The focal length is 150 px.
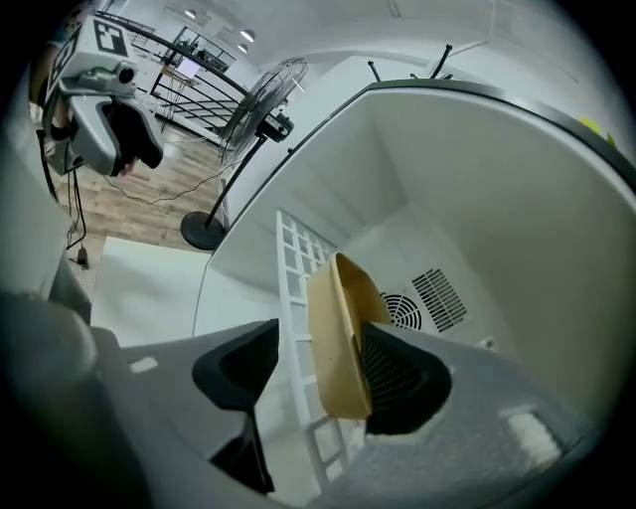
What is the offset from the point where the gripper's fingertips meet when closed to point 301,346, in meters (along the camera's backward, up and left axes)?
(-0.008, -0.030, 0.008)

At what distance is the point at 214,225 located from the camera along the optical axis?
1158 mm

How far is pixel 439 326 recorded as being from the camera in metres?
0.156

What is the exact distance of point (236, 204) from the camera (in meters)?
1.235

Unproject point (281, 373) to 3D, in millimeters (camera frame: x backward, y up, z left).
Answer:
(-263, -266, 79)

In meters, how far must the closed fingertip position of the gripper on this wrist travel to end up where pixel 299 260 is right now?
0.090

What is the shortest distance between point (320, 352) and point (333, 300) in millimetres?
46

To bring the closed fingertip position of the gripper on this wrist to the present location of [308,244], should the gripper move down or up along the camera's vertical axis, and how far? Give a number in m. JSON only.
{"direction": "up", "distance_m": 0.062}

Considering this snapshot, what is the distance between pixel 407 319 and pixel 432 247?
0.117m

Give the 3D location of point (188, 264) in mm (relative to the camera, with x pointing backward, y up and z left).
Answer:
(-286, -36, 307)

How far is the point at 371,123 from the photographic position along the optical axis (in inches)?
5.82

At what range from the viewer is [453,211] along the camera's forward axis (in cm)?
13.3

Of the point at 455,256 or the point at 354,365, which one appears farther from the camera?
the point at 455,256

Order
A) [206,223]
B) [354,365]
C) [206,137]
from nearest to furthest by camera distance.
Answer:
[354,365]
[206,223]
[206,137]

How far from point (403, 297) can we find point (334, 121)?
0.255 m

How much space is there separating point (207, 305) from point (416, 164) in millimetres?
401

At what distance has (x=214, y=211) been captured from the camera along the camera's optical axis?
1.004m

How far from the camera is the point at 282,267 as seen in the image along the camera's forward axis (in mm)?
157

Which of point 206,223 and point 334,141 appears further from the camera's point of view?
point 206,223

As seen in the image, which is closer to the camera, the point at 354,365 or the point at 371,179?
the point at 354,365

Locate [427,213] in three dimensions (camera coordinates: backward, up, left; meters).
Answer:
(-0.200, 0.057, -0.170)

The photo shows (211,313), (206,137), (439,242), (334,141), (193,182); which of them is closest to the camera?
(334,141)

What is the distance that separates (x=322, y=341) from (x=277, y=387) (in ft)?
0.826

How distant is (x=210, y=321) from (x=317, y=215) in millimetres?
279

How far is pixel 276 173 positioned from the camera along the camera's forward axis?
0.602 ft

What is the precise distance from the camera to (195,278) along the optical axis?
0.285 metres

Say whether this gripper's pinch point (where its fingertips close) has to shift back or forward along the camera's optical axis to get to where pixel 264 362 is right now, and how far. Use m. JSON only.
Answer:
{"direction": "back", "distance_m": 0.020}
